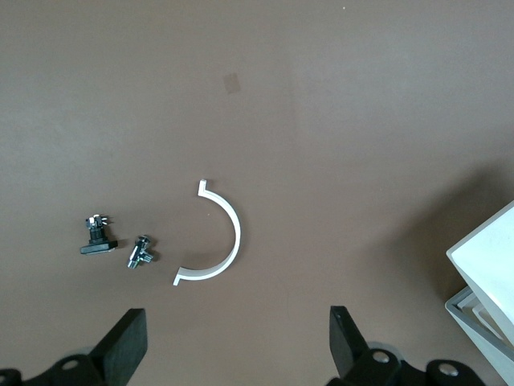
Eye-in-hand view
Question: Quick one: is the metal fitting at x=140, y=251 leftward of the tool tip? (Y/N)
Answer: Y

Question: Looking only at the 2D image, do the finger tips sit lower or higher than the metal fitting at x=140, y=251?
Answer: lower

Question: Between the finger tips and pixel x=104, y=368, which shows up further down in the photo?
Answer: pixel x=104, y=368

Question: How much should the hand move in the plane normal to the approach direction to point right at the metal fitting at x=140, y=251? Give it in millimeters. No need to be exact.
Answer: 198 left / 67 down

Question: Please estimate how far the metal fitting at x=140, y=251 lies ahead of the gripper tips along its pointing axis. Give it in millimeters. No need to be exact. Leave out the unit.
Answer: 375

